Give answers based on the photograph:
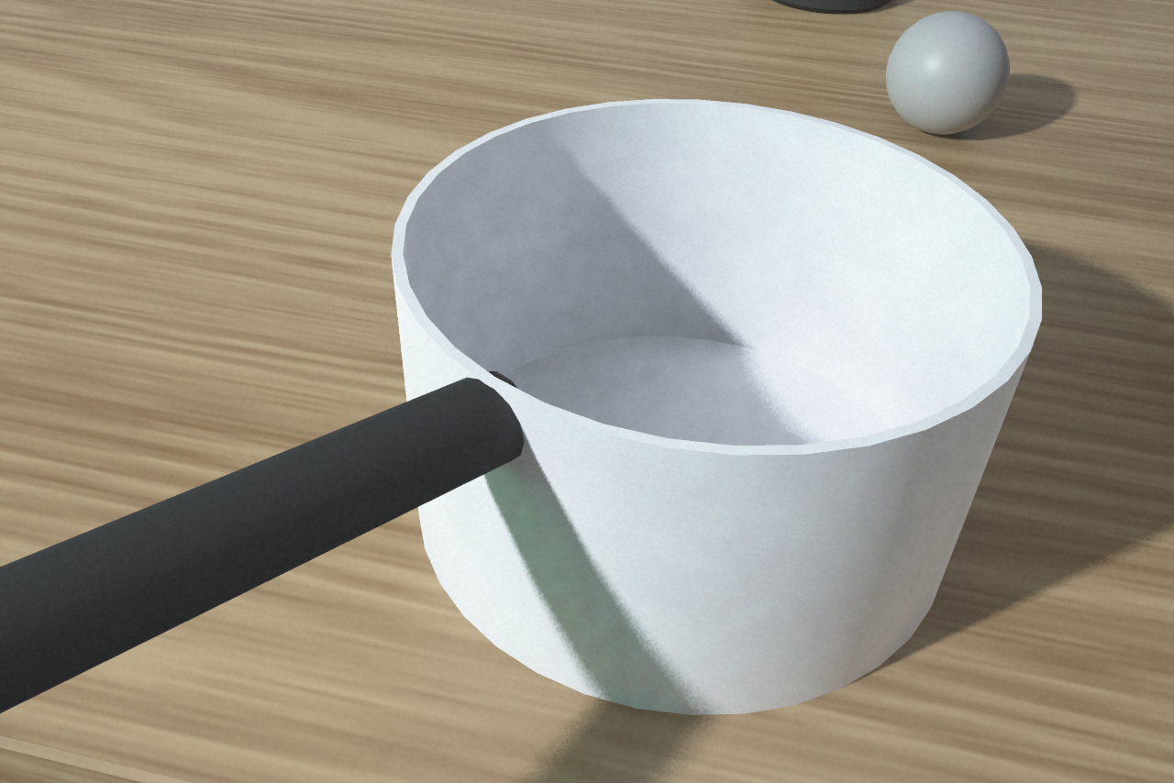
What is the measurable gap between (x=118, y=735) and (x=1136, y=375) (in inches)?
14.17

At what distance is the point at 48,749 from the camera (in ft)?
0.972

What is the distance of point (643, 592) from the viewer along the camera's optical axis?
0.282m

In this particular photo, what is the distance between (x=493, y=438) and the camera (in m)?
0.259

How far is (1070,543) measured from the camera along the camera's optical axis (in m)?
0.367

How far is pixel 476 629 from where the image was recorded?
0.331 meters

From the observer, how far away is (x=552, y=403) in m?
0.402

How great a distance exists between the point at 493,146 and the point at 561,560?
13.7 cm

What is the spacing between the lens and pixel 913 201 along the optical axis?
36.1cm

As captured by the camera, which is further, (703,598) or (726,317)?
(726,317)

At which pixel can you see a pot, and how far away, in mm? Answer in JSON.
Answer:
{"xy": [650, 331], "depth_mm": 433}

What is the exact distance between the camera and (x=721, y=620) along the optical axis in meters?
0.286

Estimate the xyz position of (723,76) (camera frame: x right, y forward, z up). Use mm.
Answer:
(71, 621, 165)

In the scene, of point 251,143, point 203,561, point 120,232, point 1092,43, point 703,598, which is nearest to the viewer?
point 203,561

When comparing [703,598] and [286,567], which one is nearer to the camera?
[286,567]

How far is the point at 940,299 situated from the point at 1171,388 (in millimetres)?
127

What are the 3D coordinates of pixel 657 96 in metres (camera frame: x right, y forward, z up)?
(0.035, 0.599, 0.149)

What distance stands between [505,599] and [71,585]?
0.442 ft
